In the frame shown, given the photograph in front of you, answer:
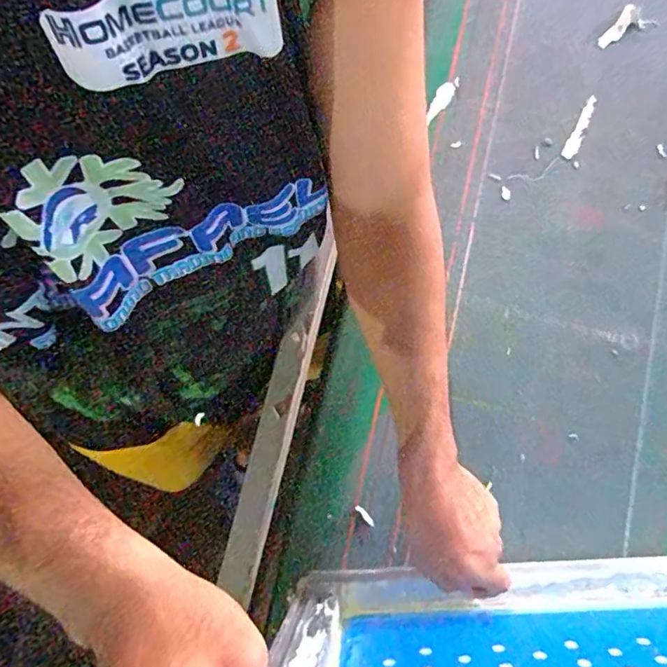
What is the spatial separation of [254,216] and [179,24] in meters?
0.147

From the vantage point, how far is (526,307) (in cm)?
54.2

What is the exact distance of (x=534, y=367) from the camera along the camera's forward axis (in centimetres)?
53.4

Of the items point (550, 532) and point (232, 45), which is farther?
point (550, 532)

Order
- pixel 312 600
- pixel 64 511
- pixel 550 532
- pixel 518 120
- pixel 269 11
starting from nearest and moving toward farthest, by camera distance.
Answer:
pixel 269 11
pixel 64 511
pixel 312 600
pixel 550 532
pixel 518 120

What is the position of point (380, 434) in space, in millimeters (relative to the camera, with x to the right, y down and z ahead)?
(54, 106, 548)

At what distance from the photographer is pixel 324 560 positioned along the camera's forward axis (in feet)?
1.721

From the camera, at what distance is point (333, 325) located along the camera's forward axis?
560mm

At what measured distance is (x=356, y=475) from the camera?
544 mm

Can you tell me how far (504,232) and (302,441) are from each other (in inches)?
12.68

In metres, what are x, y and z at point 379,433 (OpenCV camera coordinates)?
(0.053, 0.105, 0.547)

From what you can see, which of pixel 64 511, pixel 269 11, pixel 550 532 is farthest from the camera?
pixel 550 532

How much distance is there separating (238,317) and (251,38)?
268 millimetres

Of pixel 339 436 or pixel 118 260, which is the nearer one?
pixel 118 260

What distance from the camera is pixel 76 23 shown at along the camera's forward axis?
19.3 centimetres

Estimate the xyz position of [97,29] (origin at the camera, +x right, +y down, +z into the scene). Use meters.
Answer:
(-0.087, -0.115, 0.198)

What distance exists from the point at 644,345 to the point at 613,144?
9.28 inches

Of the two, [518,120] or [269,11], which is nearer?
[269,11]

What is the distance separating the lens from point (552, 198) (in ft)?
1.800

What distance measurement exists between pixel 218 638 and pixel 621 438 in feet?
1.453

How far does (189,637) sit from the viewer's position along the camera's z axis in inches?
10.23

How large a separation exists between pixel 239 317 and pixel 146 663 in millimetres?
269

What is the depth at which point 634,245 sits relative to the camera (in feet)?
1.750
